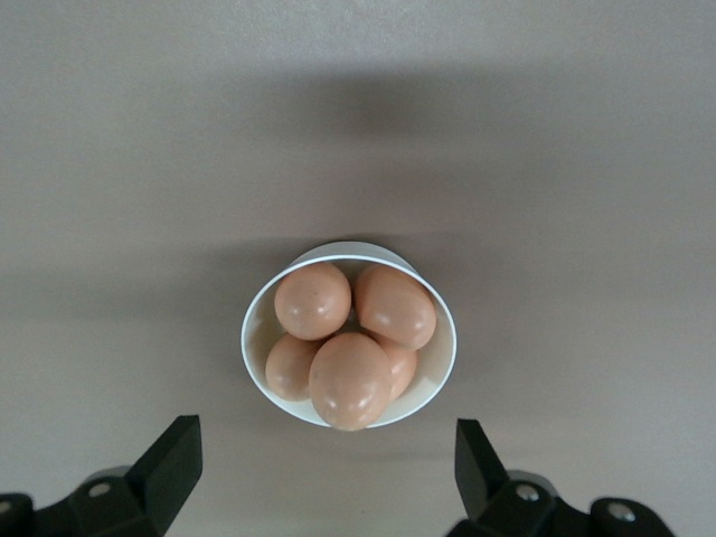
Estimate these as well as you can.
> Where along the depth axis is the spot at (451, 41), counting from the camera? Tell me briefly.
Close to 0.212 meters.
> Guess how far the spot at (542, 176) is from the lens. Tell me briefly.
0.242 meters, roughly.
> I'd like the distance from the camera to the spot at (205, 439). Tell me briefly.
About 0.336 meters from the camera.
> Relative to the spot at (149, 506), how far back does the spot at (207, 229) sit? Tell me briefly.
About 0.143 meters further away.
> depth of the spot at (254, 26)
Tell me briefly.
Roughly 0.209 meters from the viewpoint.
> Is the spot at (498, 350) nearer than 0.2 meters to the camera or not? True or false?
false
> What is the direct line distance between the spot at (149, 506) and the spot at (207, 229)? Tell me briefly.
0.171 meters
